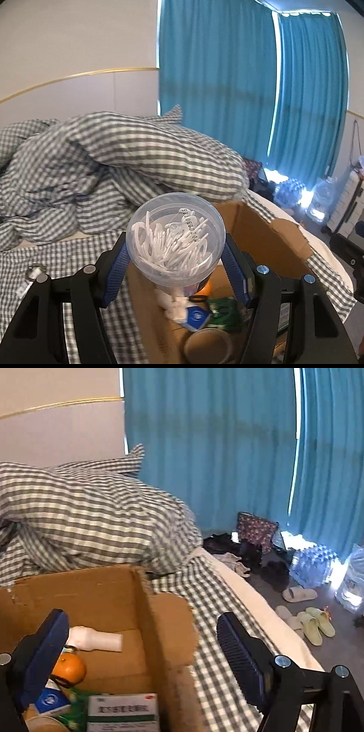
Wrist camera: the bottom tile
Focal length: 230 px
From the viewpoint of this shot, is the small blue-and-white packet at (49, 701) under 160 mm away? no
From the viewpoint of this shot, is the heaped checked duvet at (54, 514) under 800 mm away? yes
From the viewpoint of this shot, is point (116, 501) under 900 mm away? yes
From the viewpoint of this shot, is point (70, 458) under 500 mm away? no
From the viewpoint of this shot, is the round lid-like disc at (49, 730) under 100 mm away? no
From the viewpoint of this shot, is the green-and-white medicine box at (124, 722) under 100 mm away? no
